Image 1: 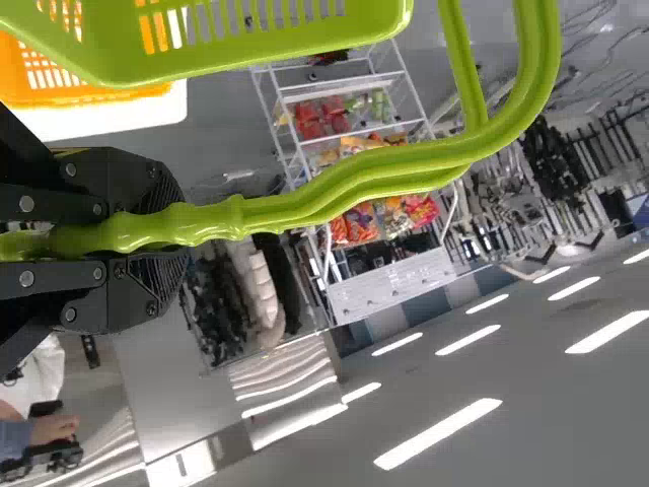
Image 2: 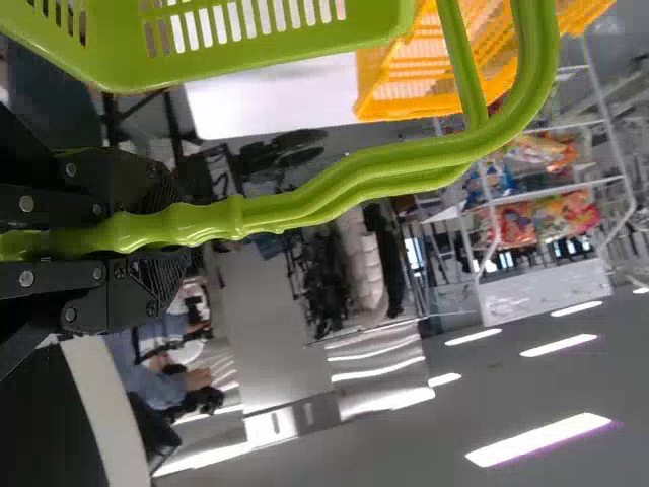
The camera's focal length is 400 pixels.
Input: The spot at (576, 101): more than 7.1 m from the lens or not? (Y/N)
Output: N.
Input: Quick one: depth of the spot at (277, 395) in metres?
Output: 4.89 m.
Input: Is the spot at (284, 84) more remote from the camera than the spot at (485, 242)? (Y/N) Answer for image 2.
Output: N.
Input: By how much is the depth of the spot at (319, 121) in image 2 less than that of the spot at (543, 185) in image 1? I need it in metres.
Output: 2.75 m.
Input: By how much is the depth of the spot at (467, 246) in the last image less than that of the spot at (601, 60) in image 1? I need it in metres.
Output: 2.10 m.
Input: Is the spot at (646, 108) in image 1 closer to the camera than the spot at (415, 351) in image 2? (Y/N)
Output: N.
